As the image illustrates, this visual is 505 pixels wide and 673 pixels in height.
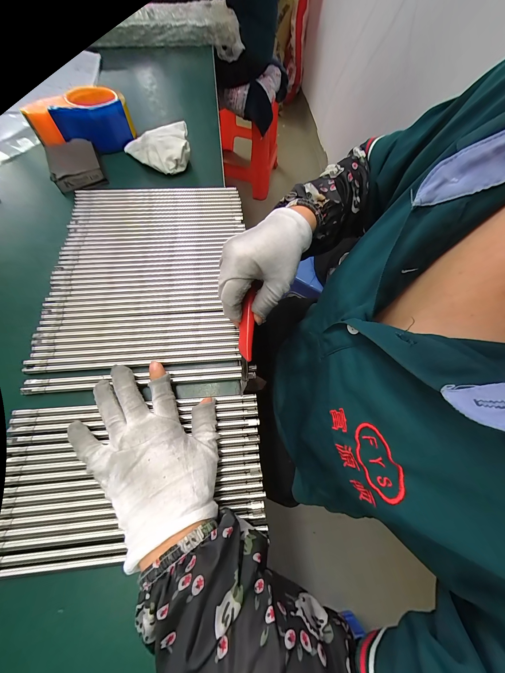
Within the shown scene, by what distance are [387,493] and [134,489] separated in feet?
0.616

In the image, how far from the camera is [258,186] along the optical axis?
1337mm

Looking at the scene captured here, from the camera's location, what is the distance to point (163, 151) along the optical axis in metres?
0.363

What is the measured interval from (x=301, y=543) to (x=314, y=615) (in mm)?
866

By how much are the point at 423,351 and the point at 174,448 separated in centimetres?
19.8

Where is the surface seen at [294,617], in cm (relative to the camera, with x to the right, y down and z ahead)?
(2.7, 18.5, 15.4)

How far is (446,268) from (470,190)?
4.4cm

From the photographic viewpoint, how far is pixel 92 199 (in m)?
0.342

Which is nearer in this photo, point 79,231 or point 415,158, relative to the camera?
point 415,158

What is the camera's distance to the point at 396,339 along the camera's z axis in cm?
13.8

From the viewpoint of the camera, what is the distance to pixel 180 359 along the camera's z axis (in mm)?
367

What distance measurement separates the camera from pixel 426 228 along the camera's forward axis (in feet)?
0.469

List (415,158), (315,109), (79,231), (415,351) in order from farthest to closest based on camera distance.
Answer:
(315,109) > (79,231) > (415,158) > (415,351)

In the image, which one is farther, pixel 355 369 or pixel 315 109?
pixel 315 109

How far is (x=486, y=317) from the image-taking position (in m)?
0.119

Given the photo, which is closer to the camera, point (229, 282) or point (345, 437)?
point (345, 437)

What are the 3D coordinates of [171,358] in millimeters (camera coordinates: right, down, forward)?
(-127, 35, 369)

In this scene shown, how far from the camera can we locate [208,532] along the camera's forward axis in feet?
0.552

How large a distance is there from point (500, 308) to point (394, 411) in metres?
0.075

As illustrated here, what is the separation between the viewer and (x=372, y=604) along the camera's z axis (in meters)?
0.718

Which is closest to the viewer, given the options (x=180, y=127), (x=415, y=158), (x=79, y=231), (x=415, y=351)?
(x=415, y=351)

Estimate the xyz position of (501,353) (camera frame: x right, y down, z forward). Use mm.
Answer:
(115, 8, 108)

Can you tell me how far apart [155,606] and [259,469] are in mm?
114
